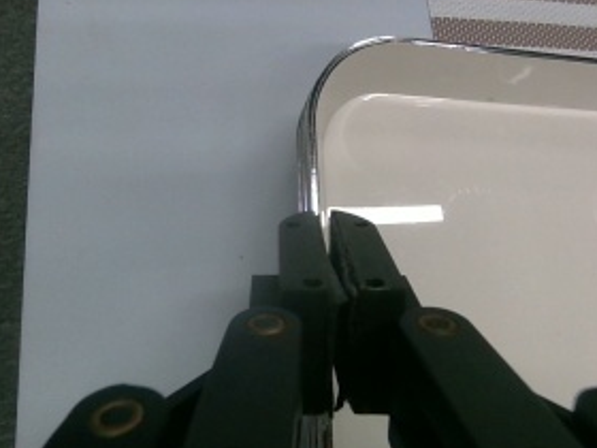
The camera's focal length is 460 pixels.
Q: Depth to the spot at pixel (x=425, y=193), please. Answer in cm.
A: It's 15.4 centimeters away.
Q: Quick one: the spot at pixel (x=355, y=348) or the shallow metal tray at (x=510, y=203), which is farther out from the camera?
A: Probably the shallow metal tray at (x=510, y=203).
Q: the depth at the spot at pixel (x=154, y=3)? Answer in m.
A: 0.156 meters from the camera.
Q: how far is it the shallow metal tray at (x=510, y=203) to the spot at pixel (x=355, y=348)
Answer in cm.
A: The distance is about 10.6 centimeters.
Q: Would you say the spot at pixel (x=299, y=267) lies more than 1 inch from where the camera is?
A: Yes
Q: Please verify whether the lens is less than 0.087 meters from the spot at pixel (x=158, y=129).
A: No
